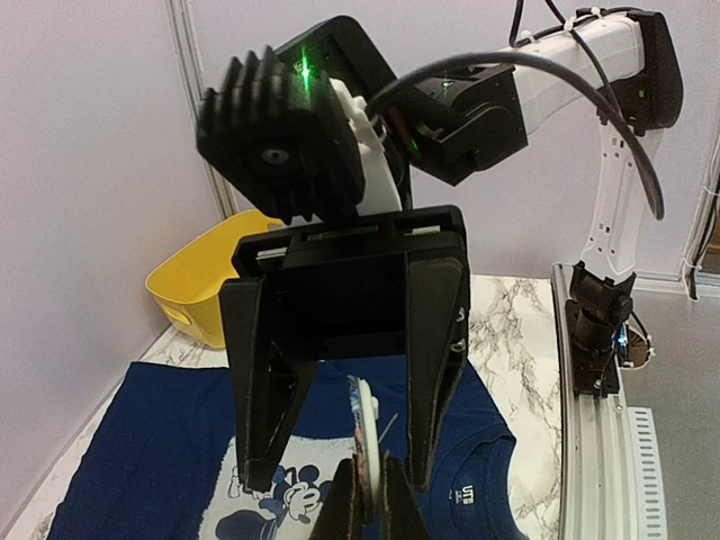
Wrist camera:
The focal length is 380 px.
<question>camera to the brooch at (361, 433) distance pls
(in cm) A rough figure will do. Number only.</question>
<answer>9</answer>
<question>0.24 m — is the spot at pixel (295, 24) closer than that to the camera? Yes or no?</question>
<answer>No</answer>
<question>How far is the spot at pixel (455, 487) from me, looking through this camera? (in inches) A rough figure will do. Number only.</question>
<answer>14</answer>
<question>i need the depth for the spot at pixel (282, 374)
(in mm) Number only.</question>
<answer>157</answer>
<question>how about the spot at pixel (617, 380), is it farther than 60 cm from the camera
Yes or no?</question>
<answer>No</answer>
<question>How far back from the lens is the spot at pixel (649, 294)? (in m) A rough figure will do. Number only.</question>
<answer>0.57</answer>
